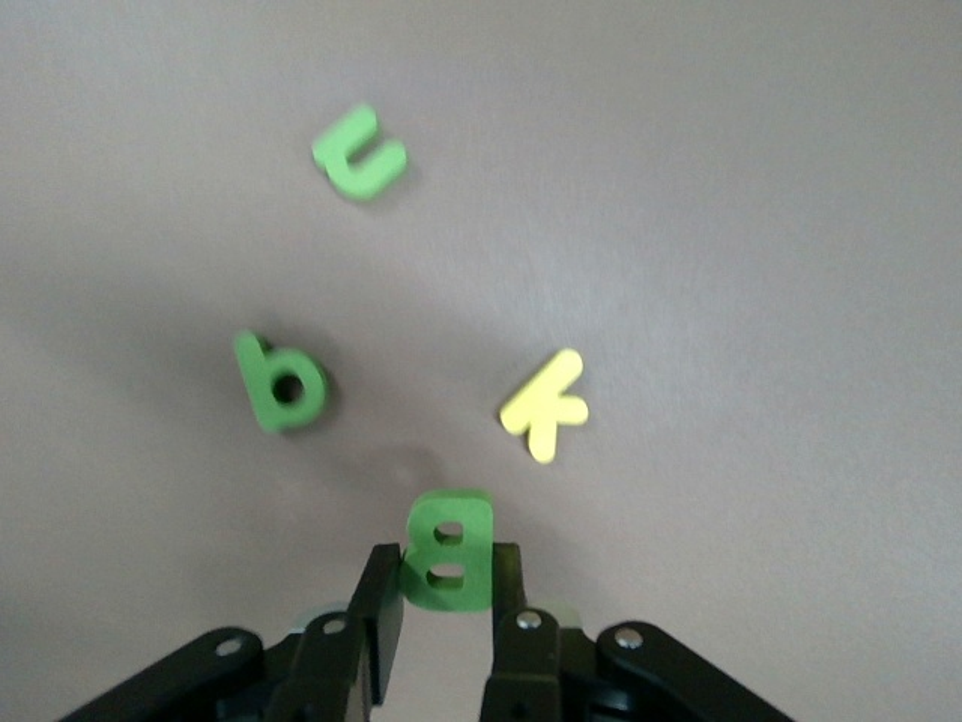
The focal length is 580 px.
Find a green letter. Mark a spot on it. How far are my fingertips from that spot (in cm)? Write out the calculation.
Where the fingertips would meet: pixel (445, 575), depth ~ 16.4 cm
Green letter: pixel (436, 548), depth ~ 15.6 cm
Ahead = object depth - fingertip depth = 15.6 - 16.4 = -0.8 cm
Right of the fingertips ~ -0.2 cm
Down from the fingertips ~ -1.0 cm
Total distance = sqrt(ahead**2 + right**2 + down**2) = sqrt((-0.8)**2 + (-0.2)**2 + (-1.0)**2) = 1.3 cm
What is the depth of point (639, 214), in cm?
19.4
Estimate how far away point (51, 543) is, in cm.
19.3
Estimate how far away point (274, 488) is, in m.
0.19
